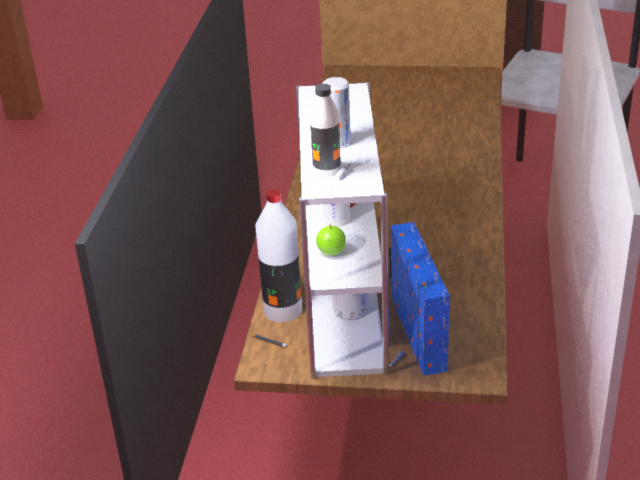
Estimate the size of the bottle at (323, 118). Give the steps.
Actual size ≈ 18.1 cm
Edge pixels: (322, 84), (327, 176)
Apparent size = √((327 − 322)² + (176 − 84)²) = 92 px
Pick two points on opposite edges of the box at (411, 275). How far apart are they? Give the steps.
Actual size ≈ 32.8 cm
Edge pixels: (391, 225), (447, 364)
Apparent size = √((447 − 391)² + (364 − 225)²) = 150 px
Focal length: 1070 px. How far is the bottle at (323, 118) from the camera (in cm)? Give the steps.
Depth = focal length × actual size / apparent size = 1070 × 18.1 / 92 = 210.5 cm
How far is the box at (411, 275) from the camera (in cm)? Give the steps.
Depth = focal length × actual size / apparent size = 1070 × 32.8 / 150 = 234.0 cm
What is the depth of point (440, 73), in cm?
339.9
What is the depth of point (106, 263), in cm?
219.5
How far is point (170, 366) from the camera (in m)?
2.715
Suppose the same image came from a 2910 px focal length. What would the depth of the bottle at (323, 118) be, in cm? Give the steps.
Depth = focal length × actual size / apparent size = 2910 × 18.1 / 92 = 572.5 cm
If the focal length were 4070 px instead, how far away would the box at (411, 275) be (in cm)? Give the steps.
Depth = focal length × actual size / apparent size = 4070 × 32.8 / 150 = 890.0 cm
